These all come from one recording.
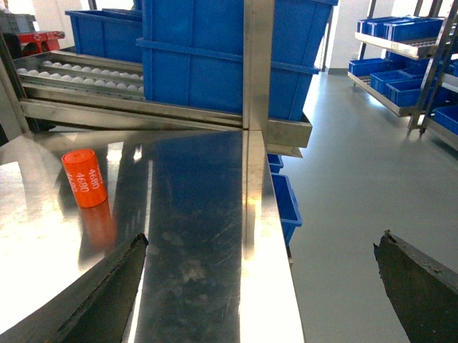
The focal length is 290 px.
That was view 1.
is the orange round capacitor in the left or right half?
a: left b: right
a
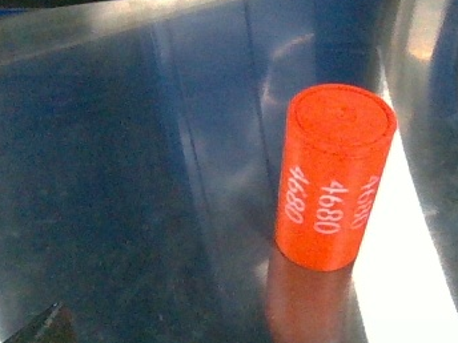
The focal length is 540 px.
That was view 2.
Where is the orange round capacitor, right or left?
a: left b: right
b
